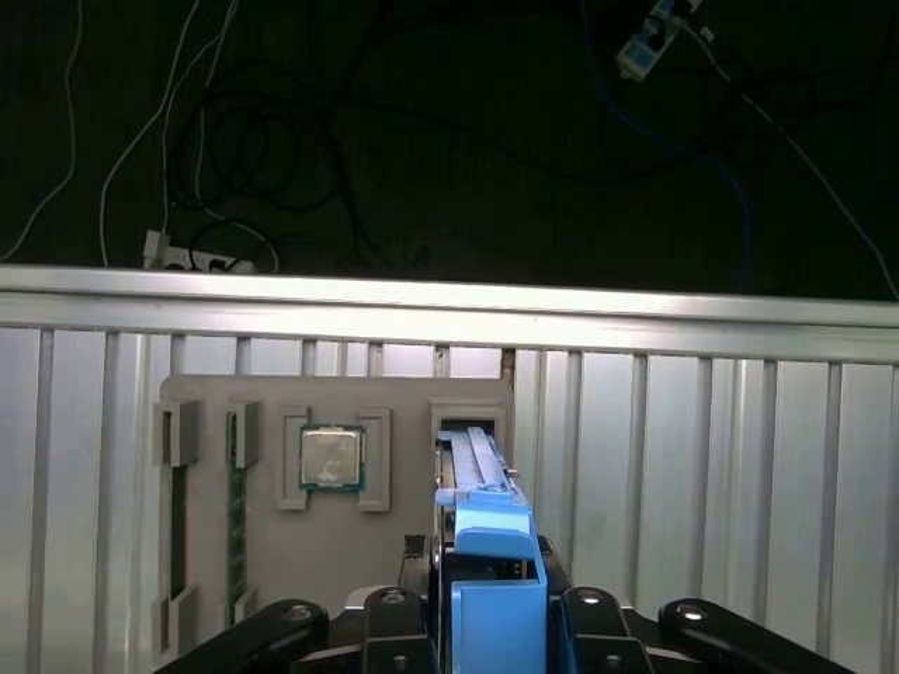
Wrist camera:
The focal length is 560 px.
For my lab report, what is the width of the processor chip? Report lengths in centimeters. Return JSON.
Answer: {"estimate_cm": 3.6}
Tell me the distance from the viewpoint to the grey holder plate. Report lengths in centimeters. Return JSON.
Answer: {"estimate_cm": 32.3}
